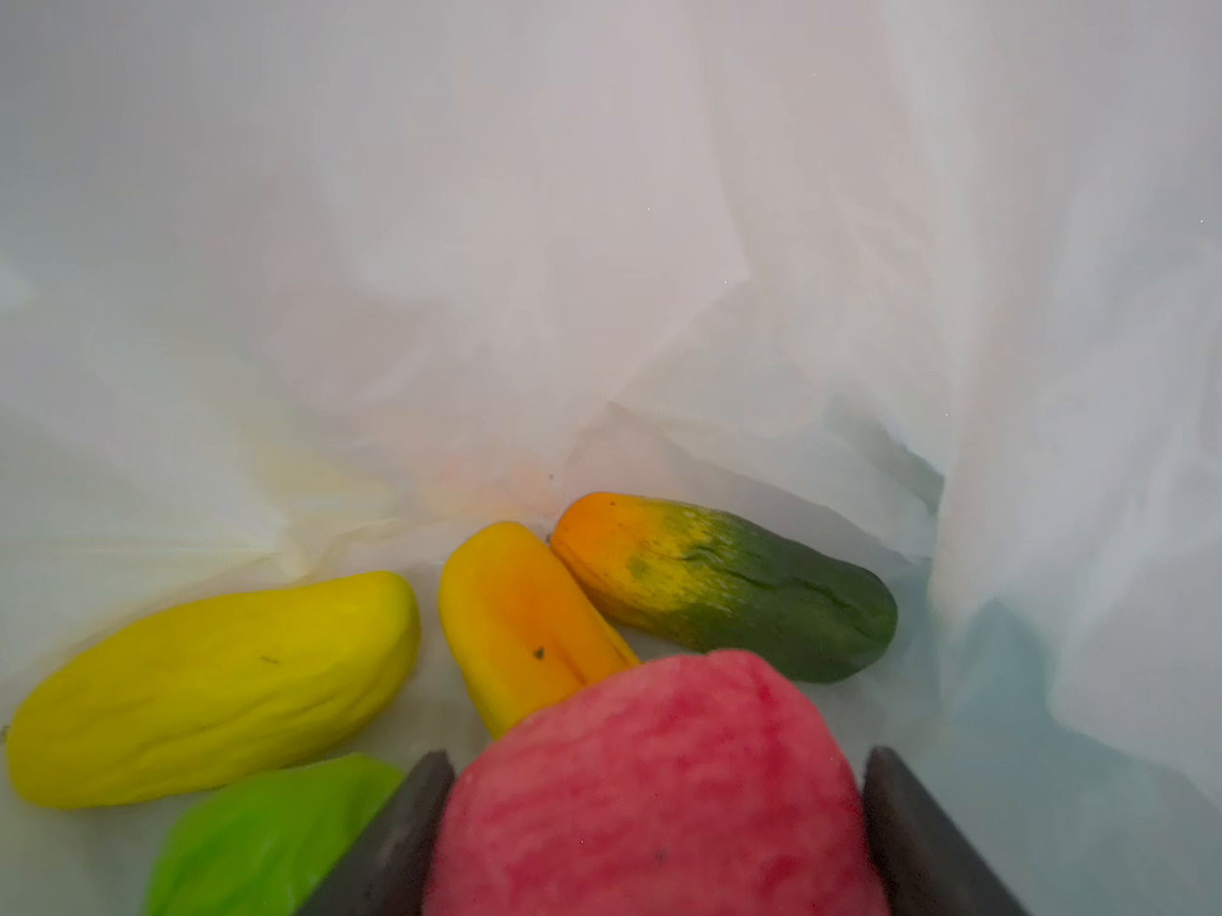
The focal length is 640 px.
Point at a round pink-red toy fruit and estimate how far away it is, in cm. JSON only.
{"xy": [659, 851], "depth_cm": 7.2}
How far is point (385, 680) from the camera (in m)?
0.211
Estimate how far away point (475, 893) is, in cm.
7.3
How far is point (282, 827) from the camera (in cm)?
14.8
